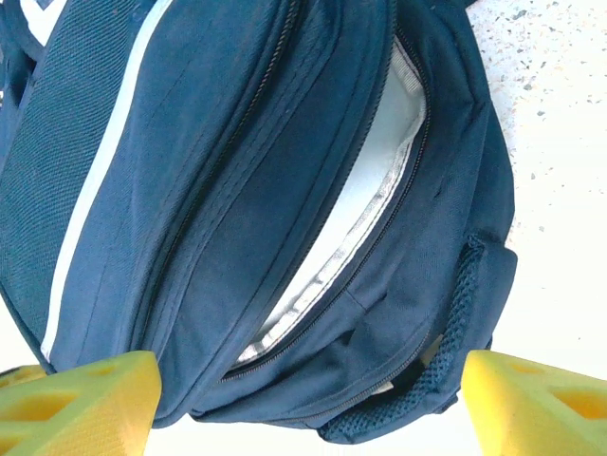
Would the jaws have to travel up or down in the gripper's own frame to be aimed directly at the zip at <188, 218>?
Up.
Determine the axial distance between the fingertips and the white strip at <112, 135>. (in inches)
Roughly 3.6 in.
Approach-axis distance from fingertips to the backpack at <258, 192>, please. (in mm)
Roughly 42 mm.
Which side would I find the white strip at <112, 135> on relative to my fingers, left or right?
Left.
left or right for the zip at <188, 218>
Left.
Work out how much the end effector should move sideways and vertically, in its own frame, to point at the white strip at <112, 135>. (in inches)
Left 3.3 in, then up 1.5 in.
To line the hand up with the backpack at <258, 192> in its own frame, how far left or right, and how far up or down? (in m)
Left 0.016 m, then up 0.032 m.
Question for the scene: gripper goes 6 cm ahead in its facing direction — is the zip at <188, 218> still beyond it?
No.
